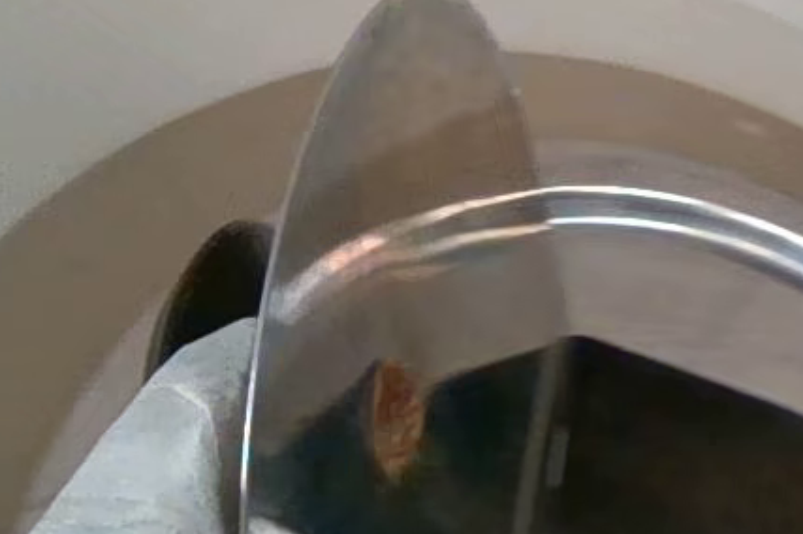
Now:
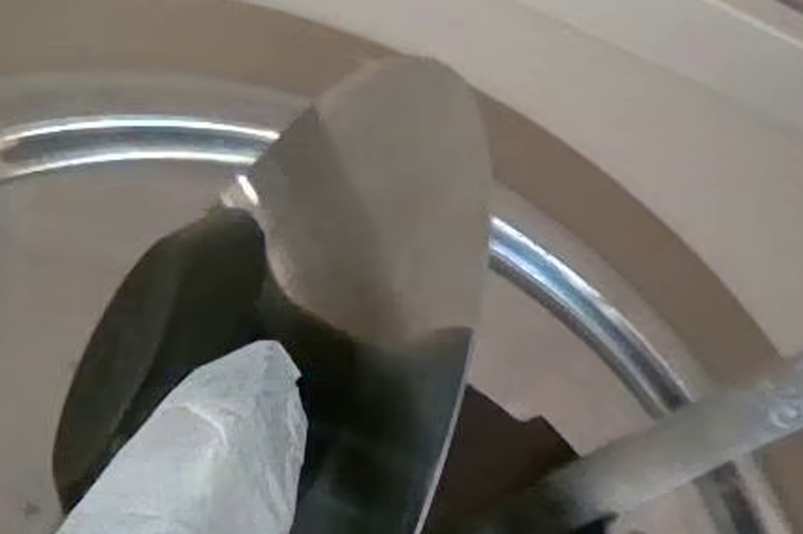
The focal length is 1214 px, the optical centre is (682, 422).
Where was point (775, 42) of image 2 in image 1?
out of view
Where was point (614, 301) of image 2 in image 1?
out of view
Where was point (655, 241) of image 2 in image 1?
out of view
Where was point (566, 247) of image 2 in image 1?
out of view
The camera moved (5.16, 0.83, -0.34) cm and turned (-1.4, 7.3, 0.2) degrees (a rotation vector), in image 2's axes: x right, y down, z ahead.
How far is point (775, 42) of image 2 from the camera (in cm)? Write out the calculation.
Match in image 1: out of view, so can't triangulate
Depth ≈ 34.9 cm
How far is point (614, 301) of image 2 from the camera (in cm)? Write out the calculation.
Match in image 1: out of view, so can't triangulate
Depth ≈ 30.1 cm
